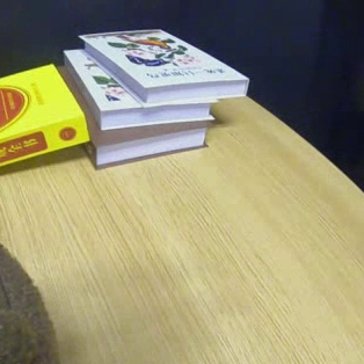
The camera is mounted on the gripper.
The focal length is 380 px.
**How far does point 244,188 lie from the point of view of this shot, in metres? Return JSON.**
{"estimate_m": 0.443}

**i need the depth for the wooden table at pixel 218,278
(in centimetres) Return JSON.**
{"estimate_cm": 33.4}

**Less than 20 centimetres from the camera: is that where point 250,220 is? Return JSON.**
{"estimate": false}

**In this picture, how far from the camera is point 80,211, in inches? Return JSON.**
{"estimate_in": 15.1}

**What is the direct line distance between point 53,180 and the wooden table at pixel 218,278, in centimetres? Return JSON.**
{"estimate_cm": 22.3}

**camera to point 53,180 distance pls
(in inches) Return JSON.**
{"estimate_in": 16.5}

